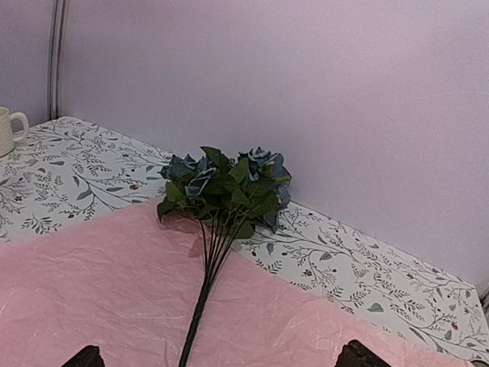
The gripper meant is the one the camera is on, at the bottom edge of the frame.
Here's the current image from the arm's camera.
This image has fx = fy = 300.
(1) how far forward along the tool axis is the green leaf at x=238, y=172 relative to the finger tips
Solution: 36.5 centimeters
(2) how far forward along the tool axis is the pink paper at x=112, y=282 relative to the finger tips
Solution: 19.9 centimeters
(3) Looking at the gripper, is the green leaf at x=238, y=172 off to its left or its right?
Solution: right
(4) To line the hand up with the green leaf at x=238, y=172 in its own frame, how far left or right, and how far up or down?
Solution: 3.2 centimeters right and 5.1 centimeters down
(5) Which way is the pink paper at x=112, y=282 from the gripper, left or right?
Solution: left
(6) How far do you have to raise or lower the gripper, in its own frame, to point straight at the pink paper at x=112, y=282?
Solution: 12.8 centimeters down
